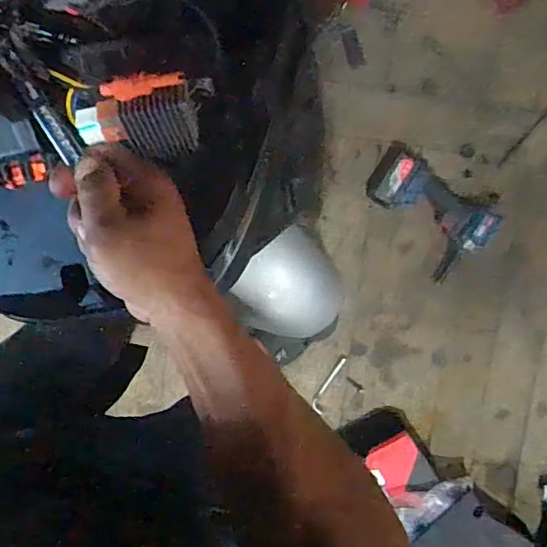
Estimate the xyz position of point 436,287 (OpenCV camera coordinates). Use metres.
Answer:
(0.324, 0.028, 1.120)

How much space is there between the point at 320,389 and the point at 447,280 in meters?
0.341

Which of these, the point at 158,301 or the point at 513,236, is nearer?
the point at 158,301

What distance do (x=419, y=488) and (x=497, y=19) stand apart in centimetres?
88.0

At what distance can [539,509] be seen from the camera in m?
1.167

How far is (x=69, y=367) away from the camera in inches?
20.13

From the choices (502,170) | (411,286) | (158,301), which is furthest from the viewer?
(411,286)

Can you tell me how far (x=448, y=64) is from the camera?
1.035 metres

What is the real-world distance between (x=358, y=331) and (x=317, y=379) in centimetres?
13.0

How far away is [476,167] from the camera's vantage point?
103.7 centimetres

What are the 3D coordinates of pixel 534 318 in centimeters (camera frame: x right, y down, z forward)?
(49.9, 8.5, 107.5)

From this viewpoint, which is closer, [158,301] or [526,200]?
[158,301]

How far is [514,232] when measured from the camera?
1.057m

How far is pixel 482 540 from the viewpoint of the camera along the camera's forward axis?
3.431 ft

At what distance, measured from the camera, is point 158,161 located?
35.3 cm

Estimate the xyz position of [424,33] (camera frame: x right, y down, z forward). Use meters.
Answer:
(0.280, -0.446, 1.044)

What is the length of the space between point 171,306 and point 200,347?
29mm

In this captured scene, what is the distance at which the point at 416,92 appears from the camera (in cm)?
106.3

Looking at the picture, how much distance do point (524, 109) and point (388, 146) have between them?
246mm

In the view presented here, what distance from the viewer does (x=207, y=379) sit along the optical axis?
1.070ft

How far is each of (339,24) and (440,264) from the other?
499 mm

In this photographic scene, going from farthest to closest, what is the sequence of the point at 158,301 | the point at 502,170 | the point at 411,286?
1. the point at 411,286
2. the point at 502,170
3. the point at 158,301
